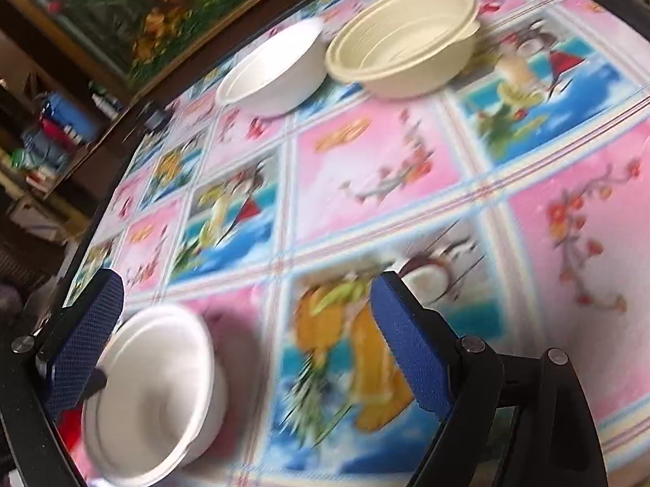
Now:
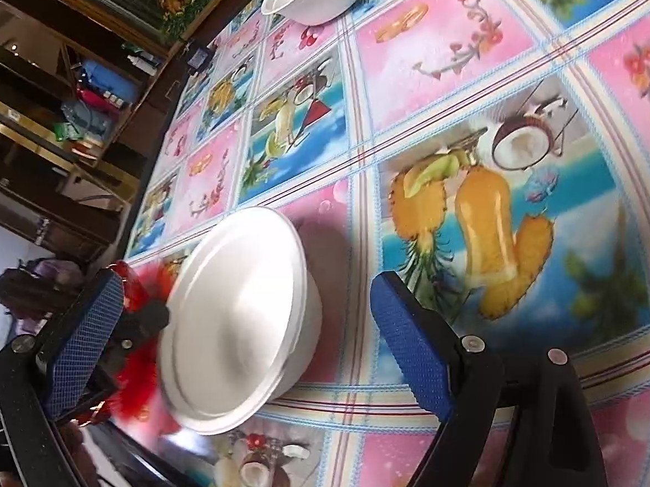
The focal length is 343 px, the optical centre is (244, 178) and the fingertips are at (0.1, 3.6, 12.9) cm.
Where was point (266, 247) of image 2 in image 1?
[185, 336]
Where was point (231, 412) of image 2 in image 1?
[146, 472]
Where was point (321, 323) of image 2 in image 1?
[226, 409]
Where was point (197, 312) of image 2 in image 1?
[120, 383]
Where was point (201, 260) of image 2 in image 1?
[128, 335]
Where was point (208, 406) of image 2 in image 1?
[125, 465]
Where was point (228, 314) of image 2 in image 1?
[147, 389]
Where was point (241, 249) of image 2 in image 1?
[163, 334]
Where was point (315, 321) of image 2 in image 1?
[219, 408]
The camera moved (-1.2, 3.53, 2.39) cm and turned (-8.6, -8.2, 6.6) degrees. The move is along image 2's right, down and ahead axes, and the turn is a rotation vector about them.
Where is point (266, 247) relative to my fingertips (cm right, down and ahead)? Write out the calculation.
Match in image 1: (185, 336)
Lens distortion: too large to triangulate
Depth by eye ≈ 20.0 cm
Right of the camera = (x - centre x) * depth / focal length = (266 - 244) * 20.0 / 343 = 1.3 cm
Down from the camera = (y - centre y) * depth / focal length = (247 - 178) * 20.0 / 343 = 4.0 cm
Offset = (right, down, depth) - fingertips = (1.3, 4.0, 20.0) - (0.1, 3.6, 12.9) = (1.2, 0.4, 7.1) cm
Between the fingers? no
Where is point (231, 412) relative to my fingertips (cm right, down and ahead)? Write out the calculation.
Match in image 1: (146, 472)
Lens distortion: too large to triangulate
Depth by eye ≈ 12.4 cm
Right of the camera ≈ -0.5 cm
Down from the camera ≈ 10.2 cm
Offset = (right, down, depth) - fingertips = (-0.5, 10.2, 12.4) - (0.1, 3.6, 12.9) = (-0.6, 6.6, -0.5) cm
Between the fingers? no
